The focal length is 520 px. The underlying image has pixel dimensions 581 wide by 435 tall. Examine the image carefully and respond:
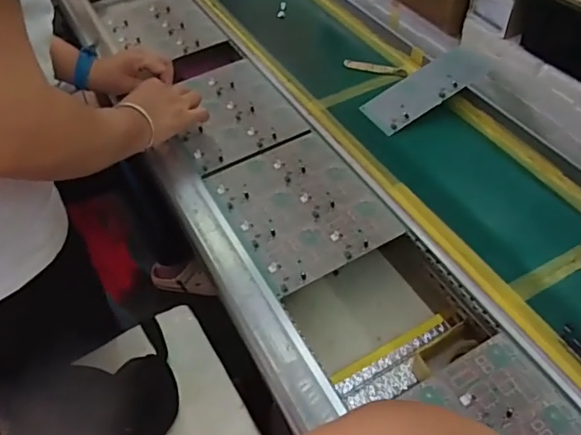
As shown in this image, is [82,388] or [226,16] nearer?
[82,388]

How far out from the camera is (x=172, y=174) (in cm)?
70.1

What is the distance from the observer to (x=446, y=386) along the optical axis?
49.8 cm

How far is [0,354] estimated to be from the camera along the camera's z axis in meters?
0.72

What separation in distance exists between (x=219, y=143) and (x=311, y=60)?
0.50 metres

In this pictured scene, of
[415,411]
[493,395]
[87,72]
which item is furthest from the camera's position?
[87,72]

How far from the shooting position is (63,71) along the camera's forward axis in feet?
2.45

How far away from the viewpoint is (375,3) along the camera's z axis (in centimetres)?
96.7

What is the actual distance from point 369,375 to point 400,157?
299 mm

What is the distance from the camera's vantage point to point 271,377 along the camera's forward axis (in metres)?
0.51

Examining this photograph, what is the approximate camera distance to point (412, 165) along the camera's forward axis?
28.22 inches

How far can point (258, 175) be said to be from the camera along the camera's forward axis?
0.70 m

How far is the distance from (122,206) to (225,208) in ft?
3.01

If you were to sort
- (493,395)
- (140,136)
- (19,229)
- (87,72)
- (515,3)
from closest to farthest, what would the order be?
(493,395) < (19,229) < (140,136) < (515,3) < (87,72)

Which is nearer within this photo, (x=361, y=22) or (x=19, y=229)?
(x=19, y=229)

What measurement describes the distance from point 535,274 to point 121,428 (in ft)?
1.80

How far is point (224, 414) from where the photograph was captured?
70.2cm

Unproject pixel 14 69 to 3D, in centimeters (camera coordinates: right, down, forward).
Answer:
(-19.5, -10.5, 37.5)

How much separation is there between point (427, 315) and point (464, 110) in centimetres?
29.6

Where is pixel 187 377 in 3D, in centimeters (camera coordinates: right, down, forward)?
(-14.3, 22.2, 73.1)

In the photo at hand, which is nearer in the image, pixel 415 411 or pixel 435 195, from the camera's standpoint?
pixel 415 411

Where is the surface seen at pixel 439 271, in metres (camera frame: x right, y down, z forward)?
(0.170, 0.061, 0.594)

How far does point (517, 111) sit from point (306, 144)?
30.8 cm
